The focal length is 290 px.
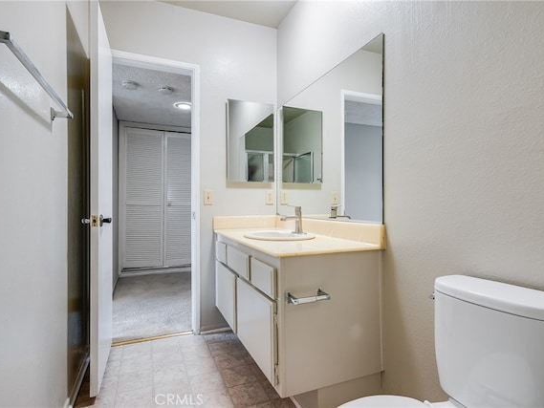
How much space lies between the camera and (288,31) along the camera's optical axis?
225 cm

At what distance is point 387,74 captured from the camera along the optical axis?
1.33m

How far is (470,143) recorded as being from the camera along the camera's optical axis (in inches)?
38.8

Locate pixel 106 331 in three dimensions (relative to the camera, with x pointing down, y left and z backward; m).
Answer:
(0.74, 0.97, -1.69)

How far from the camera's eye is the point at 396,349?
1.28m

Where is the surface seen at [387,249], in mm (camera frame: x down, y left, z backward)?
(206, -518, -1338)

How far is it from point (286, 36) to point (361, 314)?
6.70 ft

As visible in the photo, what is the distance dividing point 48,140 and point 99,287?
0.79 meters

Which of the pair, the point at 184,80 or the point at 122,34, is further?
the point at 184,80

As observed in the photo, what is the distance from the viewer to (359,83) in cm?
151

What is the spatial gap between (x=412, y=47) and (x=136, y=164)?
3.73 meters

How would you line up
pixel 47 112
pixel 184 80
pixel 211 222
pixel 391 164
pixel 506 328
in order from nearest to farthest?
pixel 506 328 < pixel 47 112 < pixel 391 164 < pixel 211 222 < pixel 184 80

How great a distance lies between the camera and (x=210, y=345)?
202cm

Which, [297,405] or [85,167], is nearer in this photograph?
[297,405]

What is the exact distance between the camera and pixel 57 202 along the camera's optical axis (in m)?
1.22

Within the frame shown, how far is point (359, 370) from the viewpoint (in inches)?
51.2

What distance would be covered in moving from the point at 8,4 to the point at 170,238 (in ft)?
12.1

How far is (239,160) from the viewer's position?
2287 mm

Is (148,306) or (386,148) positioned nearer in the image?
(386,148)

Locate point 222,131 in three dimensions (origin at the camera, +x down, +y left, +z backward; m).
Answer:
(-0.55, 0.38, -2.24)

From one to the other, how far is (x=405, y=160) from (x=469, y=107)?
303 millimetres

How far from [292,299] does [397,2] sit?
1.32 metres

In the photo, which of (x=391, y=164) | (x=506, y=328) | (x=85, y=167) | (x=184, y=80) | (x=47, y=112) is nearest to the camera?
(x=506, y=328)
